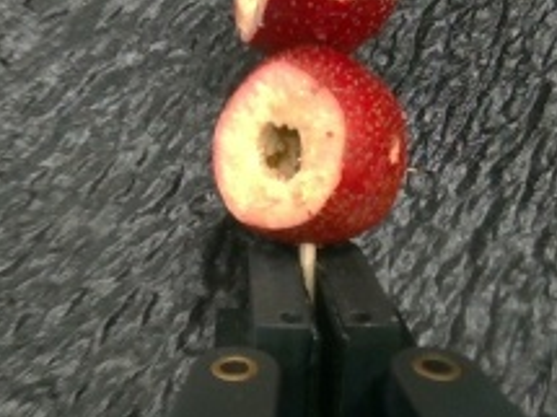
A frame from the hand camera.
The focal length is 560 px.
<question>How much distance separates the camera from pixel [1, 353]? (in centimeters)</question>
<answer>9.2 cm</answer>
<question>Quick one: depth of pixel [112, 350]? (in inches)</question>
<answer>3.9 in</answer>
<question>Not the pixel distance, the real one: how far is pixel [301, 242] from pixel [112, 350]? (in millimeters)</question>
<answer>40 mm</answer>
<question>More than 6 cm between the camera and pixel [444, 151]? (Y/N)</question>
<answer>Y</answer>
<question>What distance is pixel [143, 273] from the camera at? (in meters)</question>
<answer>0.108 m</answer>
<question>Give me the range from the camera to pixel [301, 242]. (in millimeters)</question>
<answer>95 mm</answer>
